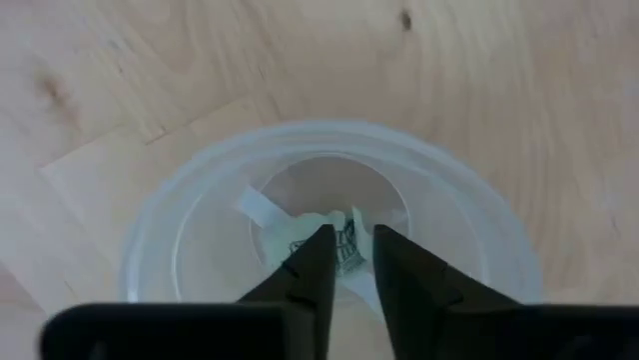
Q: How distant is the spot at pixel (588, 145) from the spot at pixel (237, 130)?
a) 0.13m
b) 0.18m
c) 0.26m
d) 0.09m
A: a)
Q: I'm wondering how far the spot at pixel (260, 208) is from the spot at pixel (594, 81).
a) 0.22m
b) 0.67m
c) 0.38m
d) 0.12m
A: d)
Q: Quick one: depth of the spot at pixel (260, 208)?
a) 0.21m
b) 0.35m
c) 0.13m
A: c)
Q: For this image, determine the depth of the spot at pixel (594, 81).
a) 0.23m
b) 0.05m
c) 0.11m
d) 0.50m
A: c)
Q: How far away from the viewer does the spot at pixel (286, 218) sit?
a) 0.04m
b) 0.12m
c) 0.06m
d) 0.09m
A: b)
